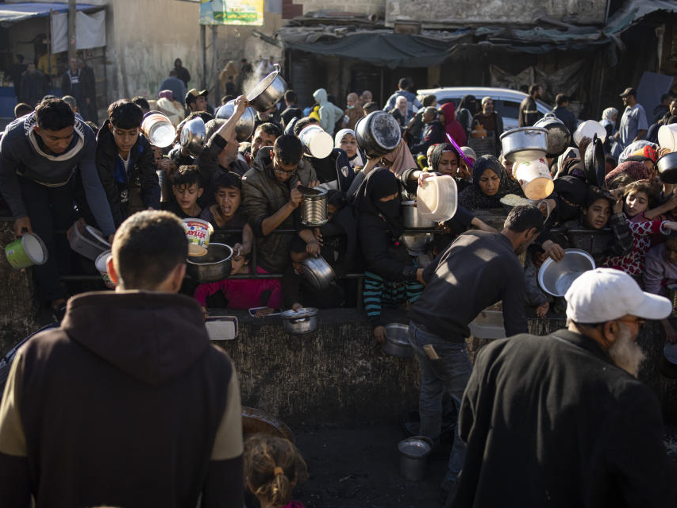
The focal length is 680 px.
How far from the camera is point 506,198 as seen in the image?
4.93 metres

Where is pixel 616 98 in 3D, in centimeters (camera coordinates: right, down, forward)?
(729, -410, 1788)

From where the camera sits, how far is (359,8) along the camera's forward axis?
60.7 feet

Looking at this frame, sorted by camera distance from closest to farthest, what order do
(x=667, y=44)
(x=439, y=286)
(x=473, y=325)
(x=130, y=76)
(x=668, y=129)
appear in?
(x=439, y=286), (x=473, y=325), (x=668, y=129), (x=667, y=44), (x=130, y=76)

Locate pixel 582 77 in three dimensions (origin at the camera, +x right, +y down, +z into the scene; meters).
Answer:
(6.32, -4.56, 17.59)

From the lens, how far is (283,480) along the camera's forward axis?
2.99m

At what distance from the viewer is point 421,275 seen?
4383 mm

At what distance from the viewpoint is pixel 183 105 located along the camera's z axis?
49.1 feet

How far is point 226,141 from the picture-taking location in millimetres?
5360

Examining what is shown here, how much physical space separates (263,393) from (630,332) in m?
2.83

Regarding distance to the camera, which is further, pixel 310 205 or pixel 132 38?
pixel 132 38

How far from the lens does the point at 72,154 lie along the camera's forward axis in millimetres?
4216

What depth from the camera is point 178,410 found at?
1.87m

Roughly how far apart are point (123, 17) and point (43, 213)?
53.7ft

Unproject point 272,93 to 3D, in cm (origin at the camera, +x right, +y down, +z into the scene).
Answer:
(-55, -133, 561)

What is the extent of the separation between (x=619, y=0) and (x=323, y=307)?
661 inches

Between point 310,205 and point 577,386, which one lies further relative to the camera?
point 310,205

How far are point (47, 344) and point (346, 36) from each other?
16076 millimetres

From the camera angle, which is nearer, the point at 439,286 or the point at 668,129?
the point at 439,286

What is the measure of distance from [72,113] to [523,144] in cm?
345

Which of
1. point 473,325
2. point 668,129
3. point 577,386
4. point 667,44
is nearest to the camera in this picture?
point 577,386

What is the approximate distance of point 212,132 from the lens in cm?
637

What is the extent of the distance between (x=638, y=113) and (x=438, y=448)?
29.6ft
